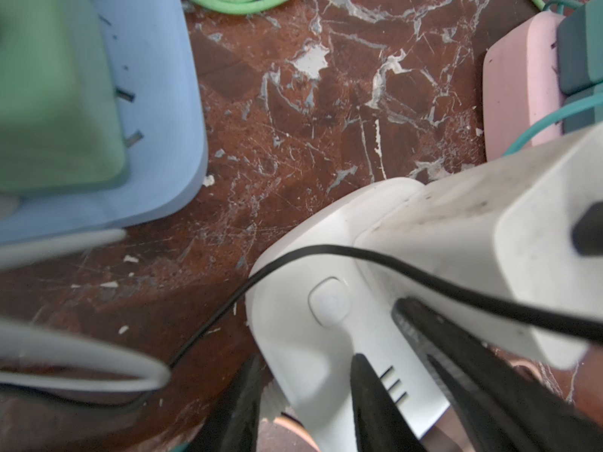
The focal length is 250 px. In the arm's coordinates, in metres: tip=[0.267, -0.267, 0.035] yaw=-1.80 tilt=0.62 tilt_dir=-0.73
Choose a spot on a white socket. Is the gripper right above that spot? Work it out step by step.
White socket: at (322, 313)
Going straight down, the gripper lands at: (304, 371)
Gap right in the picture ≈ 0.005 m
Gap up in the picture ≈ 0.021 m
Picture right, in the arm's axes = (cos(yaw), sin(yaw)) = (cos(-1.80), sin(-1.80)) = (-0.227, -0.974)
Picture up, in the arm's axes = (-sin(yaw), cos(yaw)) = (0.974, -0.227)
Move = gap right × picture right + gap up × picture up = 0.005 × (-0.227, -0.974) + 0.021 × (0.974, -0.227) = (0.019, -0.010) m
New position = tip + move = (0.267, -0.267) + (0.019, -0.010) = (0.286, -0.277) m
Distance to move = √(0.019² + (-0.010)²) = 0.021 m
Lined up (within 0.02 m)? 0.021 ≥ 0.02, so no
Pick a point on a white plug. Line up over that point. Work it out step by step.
White plug: at (494, 242)
Going straight down, the gripper lands at: (304, 371)
Gap right in the picture ≈ 0.015 m
Gap up in the picture ≈ 0.045 m
Picture right, in the arm's axes = (cos(yaw), sin(yaw)) = (cos(-1.80), sin(-1.80)) = (-0.227, -0.974)
Picture up, in the arm's axes = (-sin(yaw), cos(yaw)) = (0.974, -0.227)
Move = gap right × picture right + gap up × picture up = 0.015 × (-0.227, -0.974) + 0.045 × (0.974, -0.227) = (0.040, -0.025) m
New position = tip + move = (0.267, -0.267) + (0.040, -0.025) = (0.307, -0.292) m
Distance to move = √(0.040² + (-0.025)²) = 0.047 m
Lined up before the move (within 0.02 m)? 0.047 ≥ 0.02, so no
